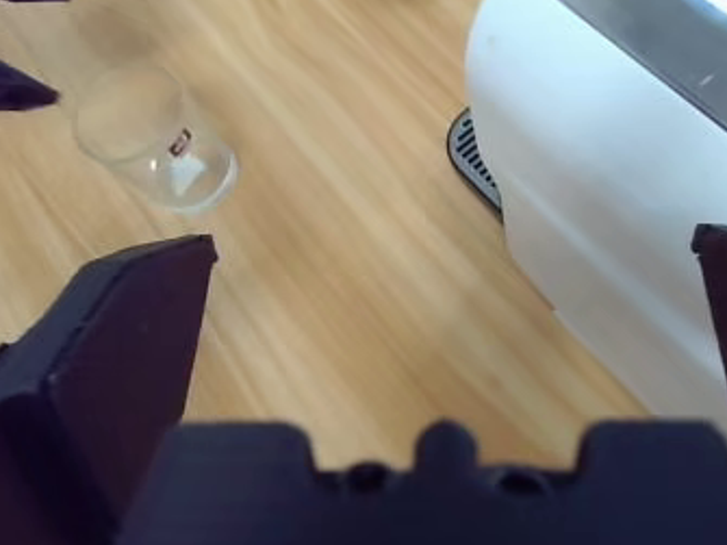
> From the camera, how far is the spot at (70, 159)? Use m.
0.520 meters.
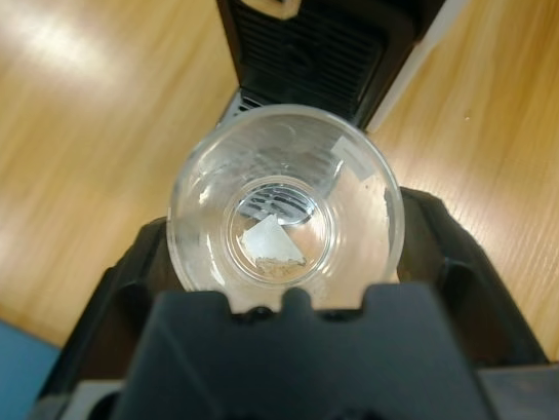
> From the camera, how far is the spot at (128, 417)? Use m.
0.042 meters.
